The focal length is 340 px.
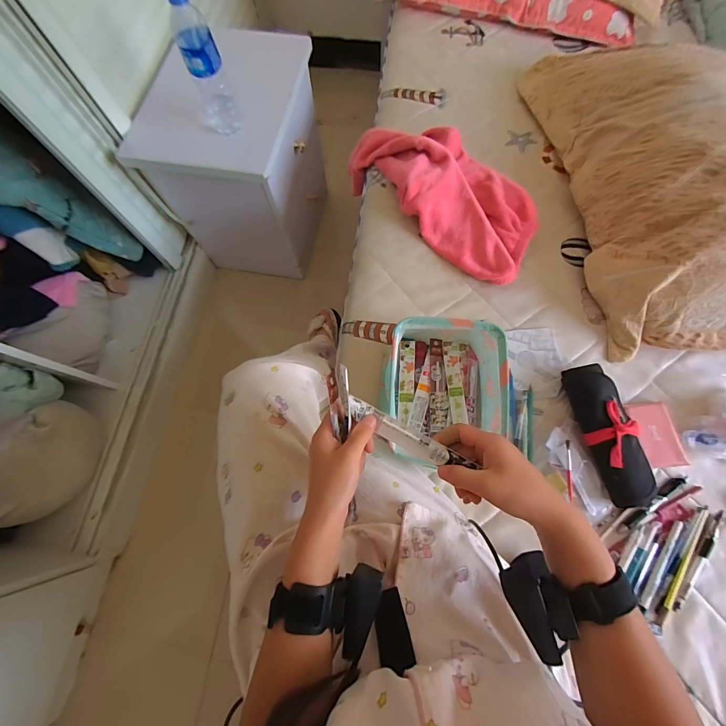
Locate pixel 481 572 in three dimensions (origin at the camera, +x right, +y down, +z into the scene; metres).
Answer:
(0.131, 0.231, 0.378)

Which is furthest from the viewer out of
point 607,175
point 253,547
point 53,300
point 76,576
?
point 53,300

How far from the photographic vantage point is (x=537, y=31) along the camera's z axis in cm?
84.6

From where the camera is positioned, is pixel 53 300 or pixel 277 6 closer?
pixel 53 300

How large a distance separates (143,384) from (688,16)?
1702 millimetres

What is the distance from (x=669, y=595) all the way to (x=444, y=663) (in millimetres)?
440

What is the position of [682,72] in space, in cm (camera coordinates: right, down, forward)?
(55.9, -50.8, 59.8)

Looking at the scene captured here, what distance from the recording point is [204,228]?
999 millimetres

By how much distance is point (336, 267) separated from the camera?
3.730 feet

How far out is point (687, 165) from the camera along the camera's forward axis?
1.793 ft

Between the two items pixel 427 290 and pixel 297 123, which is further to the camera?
pixel 297 123

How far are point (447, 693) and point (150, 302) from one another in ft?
3.988

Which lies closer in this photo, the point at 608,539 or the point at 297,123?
the point at 608,539

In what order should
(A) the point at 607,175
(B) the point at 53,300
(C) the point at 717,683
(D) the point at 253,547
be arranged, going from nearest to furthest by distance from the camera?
(D) the point at 253,547 < (C) the point at 717,683 < (A) the point at 607,175 < (B) the point at 53,300

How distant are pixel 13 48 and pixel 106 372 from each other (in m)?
0.689

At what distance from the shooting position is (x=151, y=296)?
109.8 centimetres

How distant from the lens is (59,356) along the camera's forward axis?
33.50 inches

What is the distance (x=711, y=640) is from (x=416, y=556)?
458 millimetres

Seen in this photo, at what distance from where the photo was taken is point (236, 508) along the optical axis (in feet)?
1.281

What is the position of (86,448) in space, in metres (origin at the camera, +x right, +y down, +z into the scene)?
(-0.670, 0.207, 0.829)

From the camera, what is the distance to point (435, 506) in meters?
0.446

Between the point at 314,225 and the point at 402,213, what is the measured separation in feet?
1.791

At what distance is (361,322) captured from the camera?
626 mm
